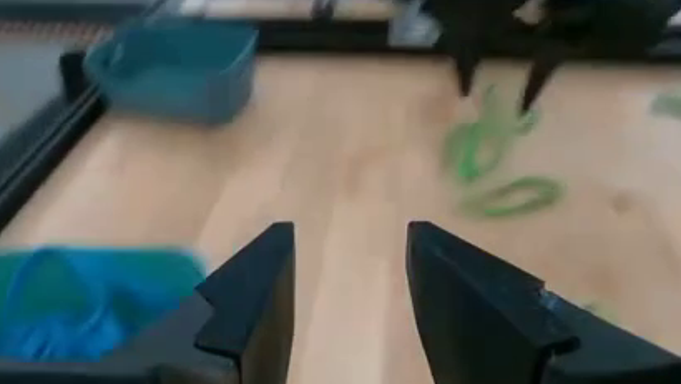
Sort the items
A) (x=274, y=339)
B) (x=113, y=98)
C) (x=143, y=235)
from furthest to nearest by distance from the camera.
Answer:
(x=113, y=98), (x=143, y=235), (x=274, y=339)

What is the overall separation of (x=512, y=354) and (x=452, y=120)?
449mm

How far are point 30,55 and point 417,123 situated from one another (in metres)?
2.68

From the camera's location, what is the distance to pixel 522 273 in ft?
0.28

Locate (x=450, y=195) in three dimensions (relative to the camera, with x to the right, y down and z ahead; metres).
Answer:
(0.084, 0.002, 0.424)

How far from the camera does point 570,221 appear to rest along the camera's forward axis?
0.40 m

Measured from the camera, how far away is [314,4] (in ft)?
2.29

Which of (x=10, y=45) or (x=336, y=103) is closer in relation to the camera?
(x=336, y=103)

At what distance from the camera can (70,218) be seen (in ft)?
1.35

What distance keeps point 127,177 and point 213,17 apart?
0.32 meters

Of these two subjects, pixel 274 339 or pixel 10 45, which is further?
pixel 10 45

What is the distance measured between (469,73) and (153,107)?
28.8 cm

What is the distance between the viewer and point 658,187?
425mm

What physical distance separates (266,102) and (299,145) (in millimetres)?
84

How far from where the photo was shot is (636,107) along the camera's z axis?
1.668 ft

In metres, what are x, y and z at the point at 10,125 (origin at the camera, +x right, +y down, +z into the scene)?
(-1.334, -0.267, 2.064)

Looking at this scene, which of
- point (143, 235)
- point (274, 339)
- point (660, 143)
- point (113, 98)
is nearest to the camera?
point (274, 339)

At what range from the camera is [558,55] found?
1.141 ft

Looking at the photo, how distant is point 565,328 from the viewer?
0.07 metres

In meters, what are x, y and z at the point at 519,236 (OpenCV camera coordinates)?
(0.124, 0.031, 0.388)

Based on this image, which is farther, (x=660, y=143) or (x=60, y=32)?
(x=60, y=32)

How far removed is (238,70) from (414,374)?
30.9cm

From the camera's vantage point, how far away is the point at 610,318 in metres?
0.34
